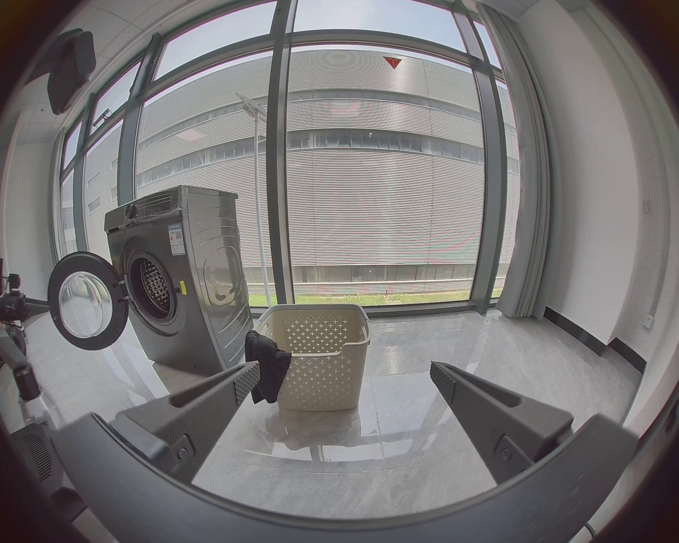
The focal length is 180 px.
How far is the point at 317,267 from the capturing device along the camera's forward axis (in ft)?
3.939

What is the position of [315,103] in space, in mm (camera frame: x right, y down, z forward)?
(-143, -1032, 873)

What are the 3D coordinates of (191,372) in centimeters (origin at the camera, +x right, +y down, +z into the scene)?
(-73.0, 49.7, 68.2)

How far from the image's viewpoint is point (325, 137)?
951 millimetres

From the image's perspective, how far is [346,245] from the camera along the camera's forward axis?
116.2 cm

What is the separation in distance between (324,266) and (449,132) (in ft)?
4.126

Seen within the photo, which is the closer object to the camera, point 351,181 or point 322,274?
point 351,181

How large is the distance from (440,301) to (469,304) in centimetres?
25.8

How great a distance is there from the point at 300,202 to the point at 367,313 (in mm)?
858

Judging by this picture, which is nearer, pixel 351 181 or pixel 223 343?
pixel 223 343

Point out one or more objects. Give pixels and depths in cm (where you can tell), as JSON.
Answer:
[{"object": "grey washing machine", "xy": [211, 284], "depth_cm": 65.0}, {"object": "curtain", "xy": [523, 212]}, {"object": "cream laundry basket", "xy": [332, 367], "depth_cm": 51.9}, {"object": "black garment", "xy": [270, 367], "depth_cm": 48.0}]

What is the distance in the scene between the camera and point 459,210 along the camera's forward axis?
3.644ft

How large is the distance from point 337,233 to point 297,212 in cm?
27.8

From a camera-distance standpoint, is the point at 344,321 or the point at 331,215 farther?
the point at 331,215

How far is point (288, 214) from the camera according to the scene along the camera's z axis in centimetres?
109.2

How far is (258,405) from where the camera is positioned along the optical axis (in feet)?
1.973

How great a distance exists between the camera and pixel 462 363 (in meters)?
0.778

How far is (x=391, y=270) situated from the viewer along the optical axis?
4.038ft
